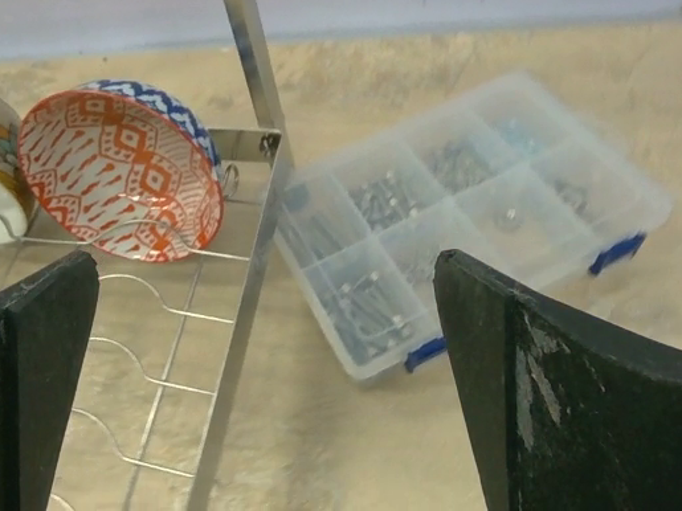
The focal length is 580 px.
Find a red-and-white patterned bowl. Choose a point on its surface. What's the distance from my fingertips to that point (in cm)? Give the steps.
Where the fingertips would meet: at (265, 261), depth: about 15.0 cm
Red-and-white patterned bowl: at (118, 172), depth: about 36.0 cm
Ahead = object depth - fingertip depth = 36.0 - 15.0 = 21.0 cm
Right of the fingertips: about -9.4 cm
Down from the fingertips: about -3.4 cm
Total distance = sqrt(ahead^2 + right^2 + down^2) = sqrt(21.0^2 + (-9.4)^2 + (-3.4)^2) = 23.3 cm
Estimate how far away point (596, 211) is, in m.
0.316
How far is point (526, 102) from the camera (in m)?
0.370
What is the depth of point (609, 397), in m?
0.074
